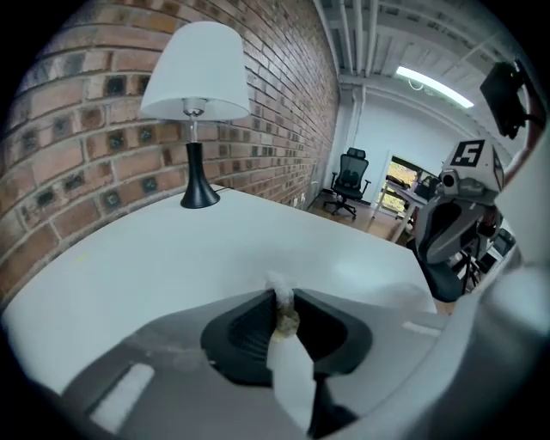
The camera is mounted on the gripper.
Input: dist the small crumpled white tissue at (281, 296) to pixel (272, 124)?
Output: Around 758 mm
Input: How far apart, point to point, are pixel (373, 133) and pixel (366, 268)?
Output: Around 3262 mm
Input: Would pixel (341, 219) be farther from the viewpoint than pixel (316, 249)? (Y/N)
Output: Y
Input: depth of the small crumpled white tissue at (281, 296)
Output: Around 96 mm
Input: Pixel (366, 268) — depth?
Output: Around 171 mm
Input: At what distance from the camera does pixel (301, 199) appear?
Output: Around 1544 mm
